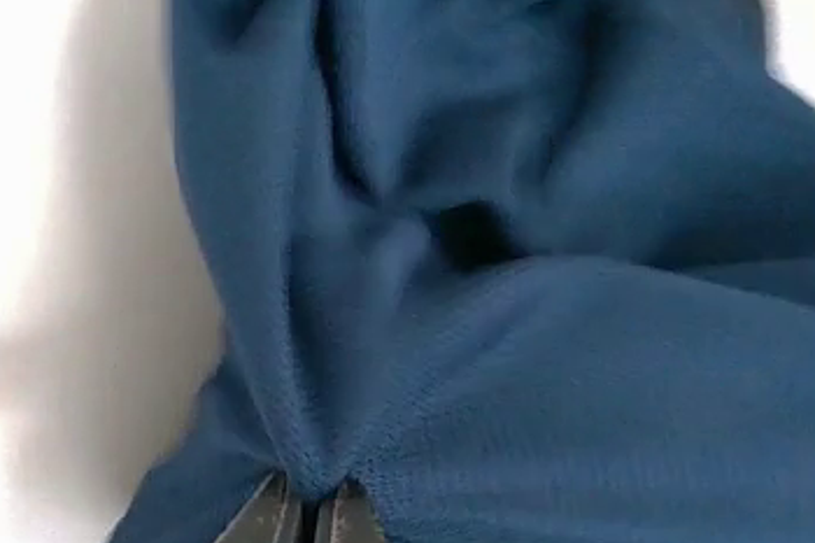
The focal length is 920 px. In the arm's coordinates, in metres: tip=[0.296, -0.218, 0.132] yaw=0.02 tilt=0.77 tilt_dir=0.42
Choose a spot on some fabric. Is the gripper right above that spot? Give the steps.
Fabric: at (564, 283)
Where the gripper would land: (17, 267)
Gap right in the picture ≈ 0.076 m
Gap up in the picture ≈ 0.008 m
Picture right, in the arm's axes = (cos(yaw), sin(yaw)) = (cos(0.02), sin(0.02)) = (1.000, 0.020)
Picture up, in the arm's axes = (-sin(yaw), cos(yaw)) = (-0.020, 1.000)
Move = gap right · picture right + gap up · picture up = 0.076 · (1.000, 0.020) + 0.008 · (-0.020, 1.000) = (0.076, 0.010) m
New position = tip + move = (0.296, -0.218) + (0.076, 0.010) = (0.372, -0.208) m
Length of the move = √(0.076² + 0.010²) = 0.077 m
Lined up (within 0.02 m)? 0.077 ≥ 0.02, so no
